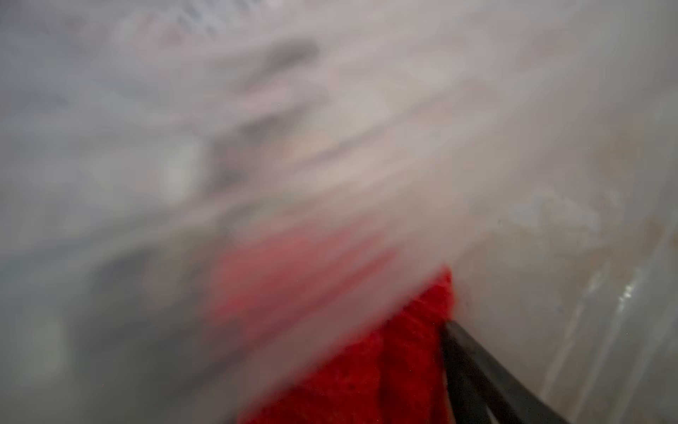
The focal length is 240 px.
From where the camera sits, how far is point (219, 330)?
0.359 ft

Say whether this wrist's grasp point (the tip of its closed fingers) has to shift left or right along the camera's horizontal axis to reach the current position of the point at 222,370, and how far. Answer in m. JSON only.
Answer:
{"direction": "left", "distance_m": 0.039}

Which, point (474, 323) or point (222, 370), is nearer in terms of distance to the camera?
point (222, 370)

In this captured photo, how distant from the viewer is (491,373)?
67mm

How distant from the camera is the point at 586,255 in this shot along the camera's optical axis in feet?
0.31

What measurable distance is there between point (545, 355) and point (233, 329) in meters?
0.13

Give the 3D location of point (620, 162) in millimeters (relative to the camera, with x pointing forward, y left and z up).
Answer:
(98, -117, 18)

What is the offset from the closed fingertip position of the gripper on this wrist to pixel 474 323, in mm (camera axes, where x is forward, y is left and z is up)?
(10, -59, 3)

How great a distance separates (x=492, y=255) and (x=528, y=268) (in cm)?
1.4

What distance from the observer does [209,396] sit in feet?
0.23

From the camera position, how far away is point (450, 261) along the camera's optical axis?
115mm

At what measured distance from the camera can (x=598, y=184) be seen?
100 mm

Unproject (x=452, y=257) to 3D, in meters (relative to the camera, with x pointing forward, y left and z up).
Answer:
(0.116, -0.055, -0.022)

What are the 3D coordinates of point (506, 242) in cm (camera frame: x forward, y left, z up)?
(11.0, -7.7, -1.4)

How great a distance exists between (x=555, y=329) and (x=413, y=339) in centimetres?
5.4

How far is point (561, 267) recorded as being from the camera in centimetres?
9.7

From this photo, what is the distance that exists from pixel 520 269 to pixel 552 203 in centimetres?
3.1

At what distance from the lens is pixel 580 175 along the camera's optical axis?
0.341 feet

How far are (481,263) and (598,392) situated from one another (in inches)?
2.01

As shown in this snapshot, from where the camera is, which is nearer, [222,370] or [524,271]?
[222,370]

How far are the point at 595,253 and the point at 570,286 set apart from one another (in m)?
0.01

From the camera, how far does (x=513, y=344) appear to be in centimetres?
9.6

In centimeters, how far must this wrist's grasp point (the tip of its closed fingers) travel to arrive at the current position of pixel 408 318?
3.0
